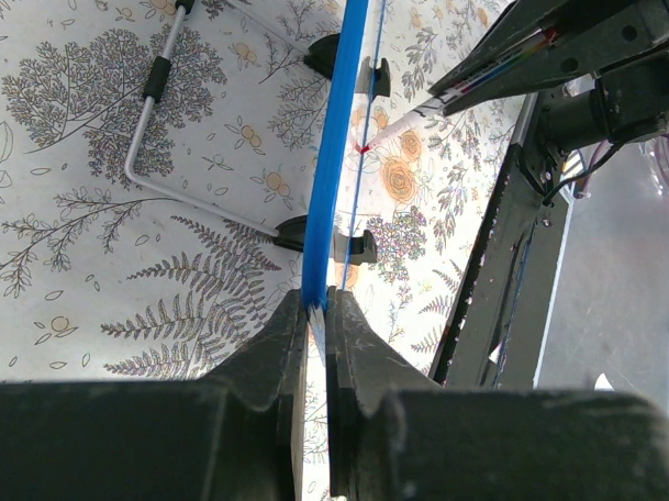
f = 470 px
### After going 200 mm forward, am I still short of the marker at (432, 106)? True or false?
False.

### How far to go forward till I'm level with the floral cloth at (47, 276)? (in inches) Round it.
2 in.

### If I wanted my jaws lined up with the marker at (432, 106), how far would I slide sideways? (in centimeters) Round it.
Right: 7 cm.

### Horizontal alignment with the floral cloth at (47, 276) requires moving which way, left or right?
Left.

